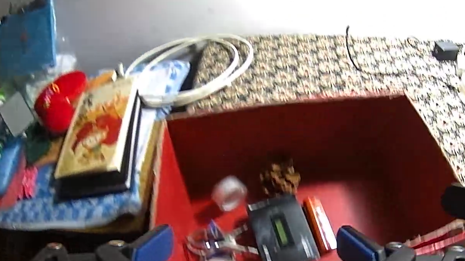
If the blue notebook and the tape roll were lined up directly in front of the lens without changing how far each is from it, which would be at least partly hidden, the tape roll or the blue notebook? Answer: The blue notebook.
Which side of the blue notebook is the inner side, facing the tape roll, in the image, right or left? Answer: Right.
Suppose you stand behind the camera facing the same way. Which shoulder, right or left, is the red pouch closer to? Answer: Left.
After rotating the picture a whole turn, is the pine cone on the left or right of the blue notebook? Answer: Right.
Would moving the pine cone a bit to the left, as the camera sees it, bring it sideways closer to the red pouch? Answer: Yes.
